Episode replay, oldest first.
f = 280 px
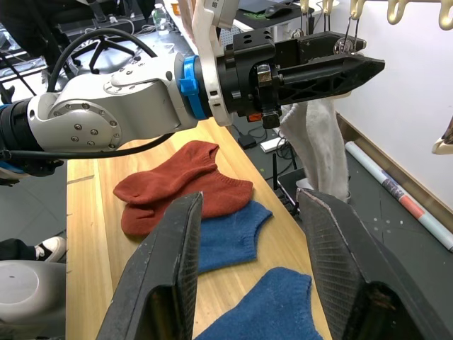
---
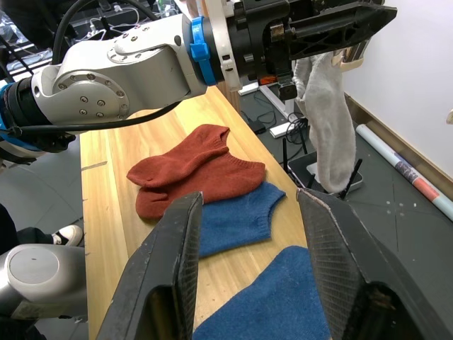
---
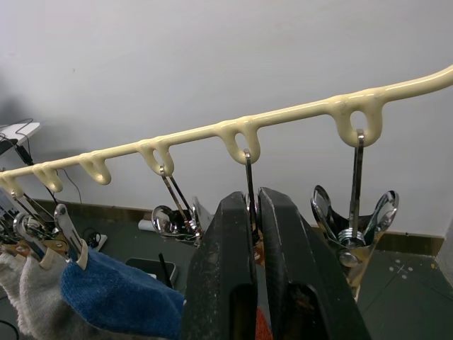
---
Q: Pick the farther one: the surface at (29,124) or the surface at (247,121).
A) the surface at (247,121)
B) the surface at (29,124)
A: B
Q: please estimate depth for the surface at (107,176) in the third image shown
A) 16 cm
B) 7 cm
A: A
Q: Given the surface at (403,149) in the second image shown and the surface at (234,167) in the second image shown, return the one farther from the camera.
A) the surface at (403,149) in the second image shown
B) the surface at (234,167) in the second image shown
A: A
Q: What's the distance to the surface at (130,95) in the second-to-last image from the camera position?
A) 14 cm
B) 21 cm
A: B
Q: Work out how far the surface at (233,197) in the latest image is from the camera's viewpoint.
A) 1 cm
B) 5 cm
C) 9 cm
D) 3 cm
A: C
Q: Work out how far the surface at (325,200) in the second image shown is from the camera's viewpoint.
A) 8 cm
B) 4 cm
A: A
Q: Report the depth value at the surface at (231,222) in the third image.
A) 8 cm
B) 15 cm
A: A
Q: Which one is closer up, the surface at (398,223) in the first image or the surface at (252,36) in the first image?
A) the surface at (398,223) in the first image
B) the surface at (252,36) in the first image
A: B
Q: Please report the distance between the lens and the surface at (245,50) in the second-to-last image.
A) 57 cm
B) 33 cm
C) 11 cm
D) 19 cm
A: D
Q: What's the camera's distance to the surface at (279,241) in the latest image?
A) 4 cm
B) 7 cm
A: B
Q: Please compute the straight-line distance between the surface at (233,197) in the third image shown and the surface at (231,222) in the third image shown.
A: 2 cm.
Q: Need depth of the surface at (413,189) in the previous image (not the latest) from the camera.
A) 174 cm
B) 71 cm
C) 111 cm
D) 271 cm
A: C
